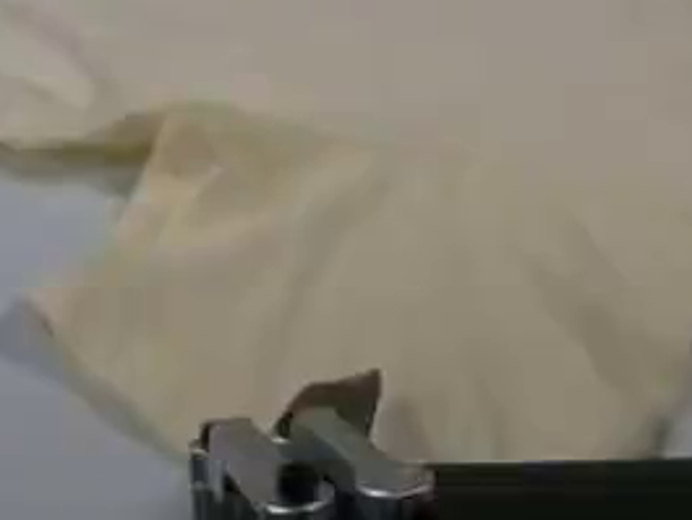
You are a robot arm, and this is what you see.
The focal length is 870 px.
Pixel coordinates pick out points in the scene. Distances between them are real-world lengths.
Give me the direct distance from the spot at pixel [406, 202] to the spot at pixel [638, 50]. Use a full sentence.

Measured in 3D, the distance from the spot at pixel [406, 202] to the spot at pixel [638, 50] is 0.164m.

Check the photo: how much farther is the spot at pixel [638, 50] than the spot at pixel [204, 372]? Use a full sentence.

In this image, the spot at pixel [638, 50] is behind the spot at pixel [204, 372] by roughly 0.137m.

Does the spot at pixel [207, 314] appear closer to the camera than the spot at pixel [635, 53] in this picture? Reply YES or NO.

YES

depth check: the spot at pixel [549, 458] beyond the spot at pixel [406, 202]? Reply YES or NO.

NO

